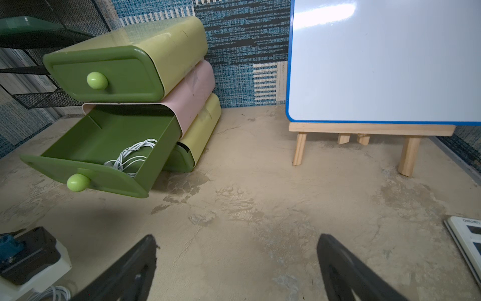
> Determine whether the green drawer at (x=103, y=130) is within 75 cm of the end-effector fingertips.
Yes
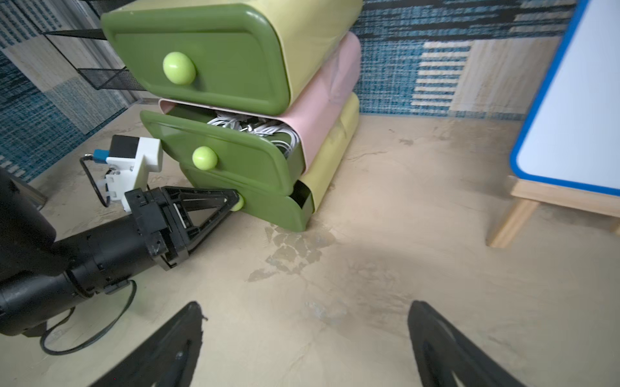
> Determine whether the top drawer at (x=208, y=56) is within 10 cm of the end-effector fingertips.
No
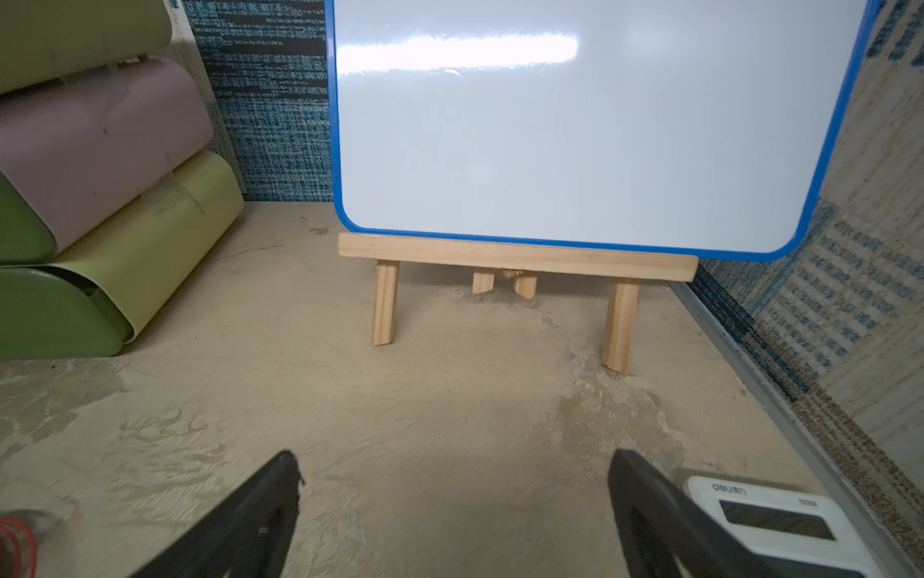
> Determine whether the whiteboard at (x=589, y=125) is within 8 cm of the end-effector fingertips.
No
